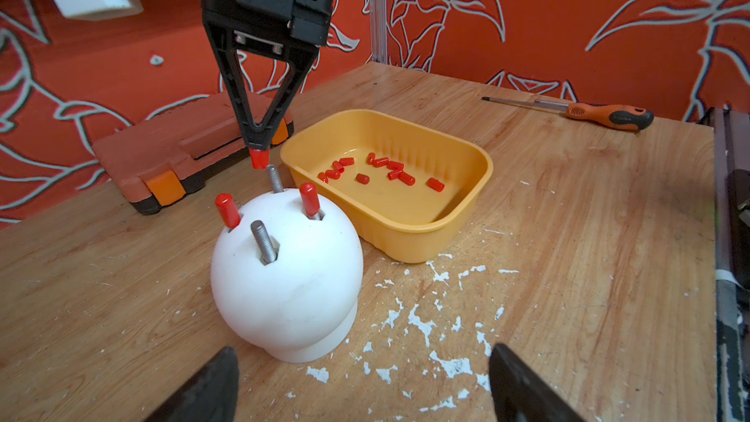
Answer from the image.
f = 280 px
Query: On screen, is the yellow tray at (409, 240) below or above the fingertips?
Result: above
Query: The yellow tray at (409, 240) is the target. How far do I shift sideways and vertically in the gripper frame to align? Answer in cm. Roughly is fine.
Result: 5 cm to the right; 6 cm down
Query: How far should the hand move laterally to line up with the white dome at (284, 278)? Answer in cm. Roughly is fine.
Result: 5 cm to the left
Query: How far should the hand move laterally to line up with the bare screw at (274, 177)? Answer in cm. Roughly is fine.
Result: 6 cm to the left
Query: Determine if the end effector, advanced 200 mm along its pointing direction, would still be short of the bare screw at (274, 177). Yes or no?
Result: no
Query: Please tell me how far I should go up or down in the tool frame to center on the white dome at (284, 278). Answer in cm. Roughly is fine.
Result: 3 cm down
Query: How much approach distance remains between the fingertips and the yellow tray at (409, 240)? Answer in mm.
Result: ~153 mm
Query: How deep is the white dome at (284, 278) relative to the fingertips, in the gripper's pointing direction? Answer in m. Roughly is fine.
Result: ~0.07 m
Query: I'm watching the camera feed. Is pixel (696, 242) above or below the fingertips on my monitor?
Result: above
